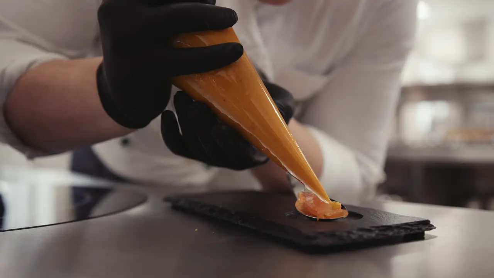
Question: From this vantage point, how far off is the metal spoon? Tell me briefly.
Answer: Estimated at 742 mm.

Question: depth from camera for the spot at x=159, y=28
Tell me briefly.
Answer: Depth: 621 mm.

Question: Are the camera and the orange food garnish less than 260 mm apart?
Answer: No.

